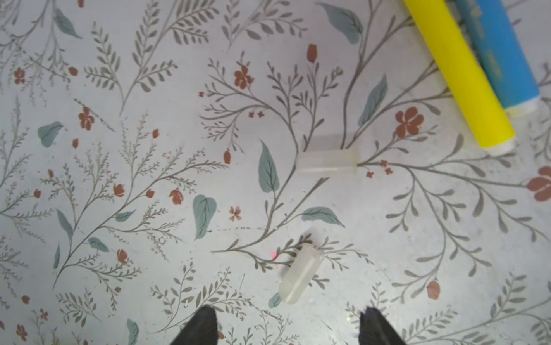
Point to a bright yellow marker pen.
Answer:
(451, 56)

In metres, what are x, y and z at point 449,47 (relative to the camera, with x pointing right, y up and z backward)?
(0.087, 0.058, -0.126)

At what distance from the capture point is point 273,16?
0.542ft

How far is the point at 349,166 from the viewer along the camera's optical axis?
0.15 m

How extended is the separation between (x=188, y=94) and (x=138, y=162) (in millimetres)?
68

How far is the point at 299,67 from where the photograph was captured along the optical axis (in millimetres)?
163

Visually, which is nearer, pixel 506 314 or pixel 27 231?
pixel 506 314

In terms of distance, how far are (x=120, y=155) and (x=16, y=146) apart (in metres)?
0.12

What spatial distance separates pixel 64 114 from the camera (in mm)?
233

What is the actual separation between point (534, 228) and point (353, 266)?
0.328ft

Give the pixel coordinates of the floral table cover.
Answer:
(80,189)

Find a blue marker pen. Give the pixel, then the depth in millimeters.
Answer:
(486, 28), 120 millimeters

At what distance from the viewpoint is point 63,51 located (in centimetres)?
22.4

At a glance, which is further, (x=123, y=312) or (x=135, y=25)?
(x=123, y=312)

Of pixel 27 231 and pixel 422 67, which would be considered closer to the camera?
pixel 422 67

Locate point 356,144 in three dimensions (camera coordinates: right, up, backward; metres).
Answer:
(0.051, 0.016, -0.158)

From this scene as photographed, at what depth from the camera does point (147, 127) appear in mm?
206

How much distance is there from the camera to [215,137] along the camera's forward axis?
0.19 m

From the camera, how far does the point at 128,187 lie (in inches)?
8.63

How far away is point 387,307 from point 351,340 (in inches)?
1.37
